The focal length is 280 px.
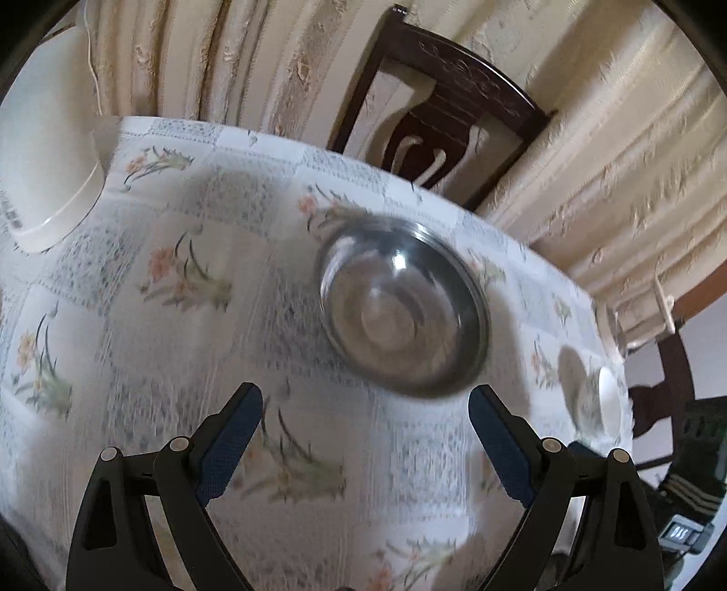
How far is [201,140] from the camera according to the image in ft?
0.755

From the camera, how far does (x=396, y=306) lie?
0.774 ft

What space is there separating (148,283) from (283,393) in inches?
5.06

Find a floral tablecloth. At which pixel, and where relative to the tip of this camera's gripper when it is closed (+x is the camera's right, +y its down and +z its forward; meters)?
(182, 282), offset (-0.132, -0.053, 0.042)

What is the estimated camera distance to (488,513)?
0.604 ft

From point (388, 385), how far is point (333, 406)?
47 mm

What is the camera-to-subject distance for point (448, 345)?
219 mm

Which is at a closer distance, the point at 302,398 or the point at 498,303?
the point at 302,398

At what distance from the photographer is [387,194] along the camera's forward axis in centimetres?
30.0

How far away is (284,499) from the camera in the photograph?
0.140 m

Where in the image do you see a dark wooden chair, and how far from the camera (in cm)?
[455, 118], 44.7 cm

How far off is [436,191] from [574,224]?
46.3 centimetres

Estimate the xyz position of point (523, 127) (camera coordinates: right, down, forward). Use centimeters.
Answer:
(32.5, -36.9, 41.3)

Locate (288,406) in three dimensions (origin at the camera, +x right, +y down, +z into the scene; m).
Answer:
(-0.049, 0.064, 0.170)

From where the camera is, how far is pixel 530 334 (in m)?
0.315

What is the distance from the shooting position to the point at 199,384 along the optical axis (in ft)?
0.494

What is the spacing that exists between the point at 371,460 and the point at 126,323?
19.7cm

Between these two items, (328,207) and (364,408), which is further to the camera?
(328,207)

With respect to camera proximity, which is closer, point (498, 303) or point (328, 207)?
point (328, 207)
